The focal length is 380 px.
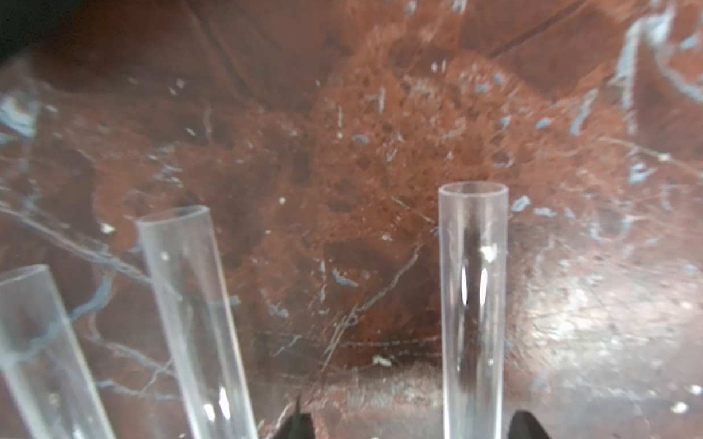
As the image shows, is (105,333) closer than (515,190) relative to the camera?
No

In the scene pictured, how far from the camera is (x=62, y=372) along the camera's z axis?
127 millimetres

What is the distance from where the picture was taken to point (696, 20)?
70 mm

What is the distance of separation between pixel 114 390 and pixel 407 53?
4.81 inches

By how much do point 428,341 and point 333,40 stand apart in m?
0.07

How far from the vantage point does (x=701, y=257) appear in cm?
8.1

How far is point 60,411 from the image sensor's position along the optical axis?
0.431 ft

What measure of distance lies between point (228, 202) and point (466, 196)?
60mm

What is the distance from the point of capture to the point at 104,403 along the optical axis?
12.8cm

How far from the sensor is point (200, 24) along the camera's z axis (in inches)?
3.68

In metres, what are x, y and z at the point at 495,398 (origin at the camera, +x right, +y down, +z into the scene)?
(0.040, 0.046, 0.101)

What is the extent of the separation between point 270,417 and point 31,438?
3.09 inches

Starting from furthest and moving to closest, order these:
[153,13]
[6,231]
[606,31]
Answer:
[6,231] > [153,13] > [606,31]

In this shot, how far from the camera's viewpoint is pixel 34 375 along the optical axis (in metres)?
0.13

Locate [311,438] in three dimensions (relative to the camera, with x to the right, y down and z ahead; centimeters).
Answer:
(-0.9, 5.1, 9.8)

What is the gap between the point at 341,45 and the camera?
0.09m

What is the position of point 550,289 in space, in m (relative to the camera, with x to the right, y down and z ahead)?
(0.050, 0.017, 0.091)

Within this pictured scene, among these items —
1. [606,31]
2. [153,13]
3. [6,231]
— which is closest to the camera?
[606,31]

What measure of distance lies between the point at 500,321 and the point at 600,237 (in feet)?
0.10

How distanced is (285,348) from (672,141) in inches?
4.25

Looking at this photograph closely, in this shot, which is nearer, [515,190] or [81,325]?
[515,190]

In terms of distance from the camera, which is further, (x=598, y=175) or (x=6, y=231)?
(x=6, y=231)

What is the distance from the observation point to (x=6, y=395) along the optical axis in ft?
0.44
